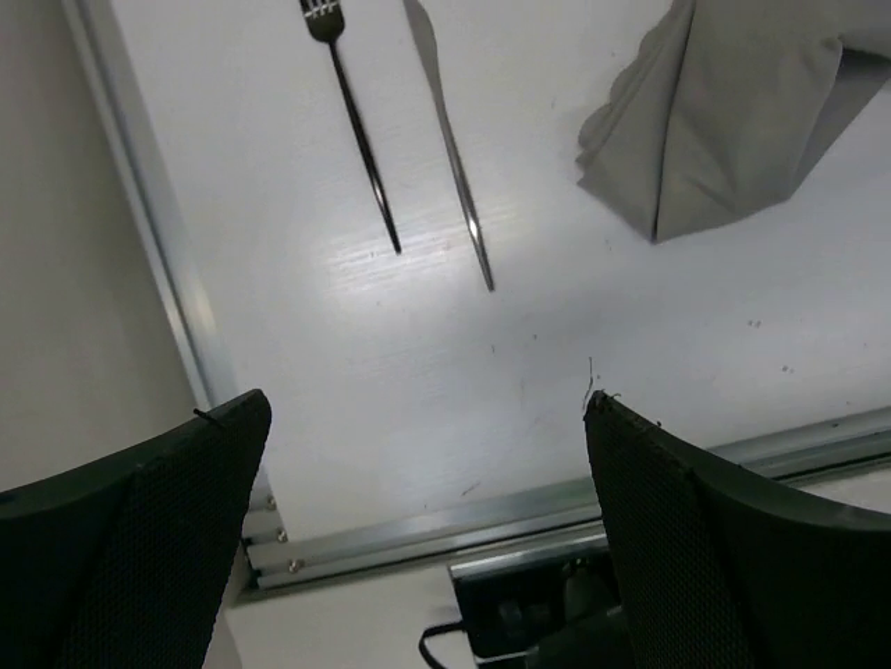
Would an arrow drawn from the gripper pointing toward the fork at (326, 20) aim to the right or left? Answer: left
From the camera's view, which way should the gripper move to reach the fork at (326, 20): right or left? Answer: left
